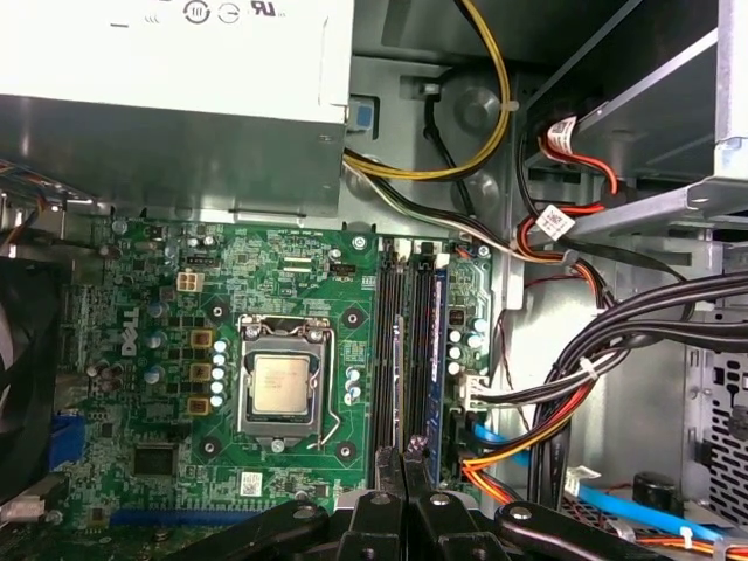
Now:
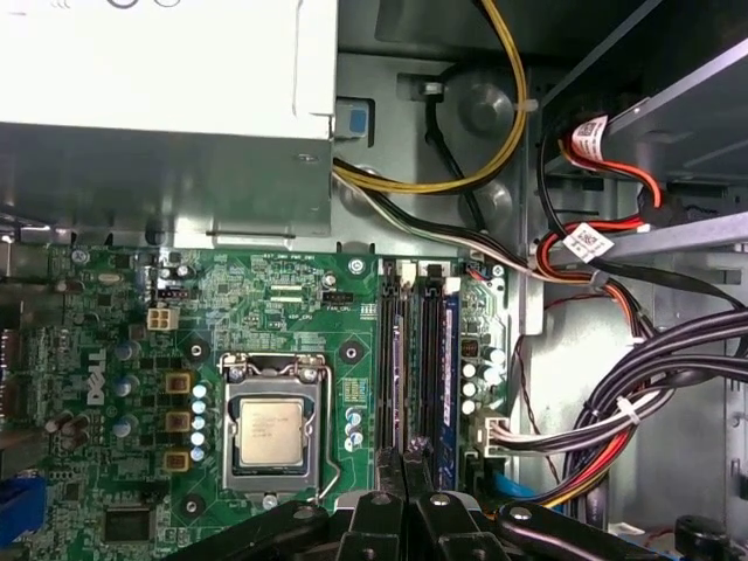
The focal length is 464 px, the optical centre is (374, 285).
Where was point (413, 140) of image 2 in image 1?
[412, 134]
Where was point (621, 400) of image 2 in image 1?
[583, 360]
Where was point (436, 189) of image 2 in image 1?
[430, 176]
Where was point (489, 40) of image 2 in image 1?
[480, 48]
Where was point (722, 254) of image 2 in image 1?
[676, 239]
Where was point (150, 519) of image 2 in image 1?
[173, 457]
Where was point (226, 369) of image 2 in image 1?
[243, 329]
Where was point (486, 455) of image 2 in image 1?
[467, 408]
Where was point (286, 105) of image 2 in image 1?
[313, 95]
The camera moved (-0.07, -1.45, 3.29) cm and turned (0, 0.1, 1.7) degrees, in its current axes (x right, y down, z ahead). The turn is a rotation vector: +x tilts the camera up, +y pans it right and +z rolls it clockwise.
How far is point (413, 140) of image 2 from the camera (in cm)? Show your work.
In image 1: (412, 134)
Lens distortion: small
Corrected for the turn = (412, 134) rotated by (0, -0.1, -1.7) degrees = (407, 133)
Shift in y = 133 - 140 = -7 px, too small to triangulate
Depth ≈ 25.0 cm
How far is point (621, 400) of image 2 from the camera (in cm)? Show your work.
In image 1: (583, 360)
Lens distortion: small
Corrected for the turn = (583, 360) rotated by (0, -0.1, -1.7) degrees = (584, 354)
Shift in y = 354 - 400 = -46 px
Pixels from centre = 354 - 285 = 69 px
Depth = (focal length * move down - pixels from centre * move ahead) / shift = (464 * (-1.45) - 69 * 3.29) / (-46) = (-672.8 - 227.01) / (-46) = -899.81 / (-46) = 19.6 cm
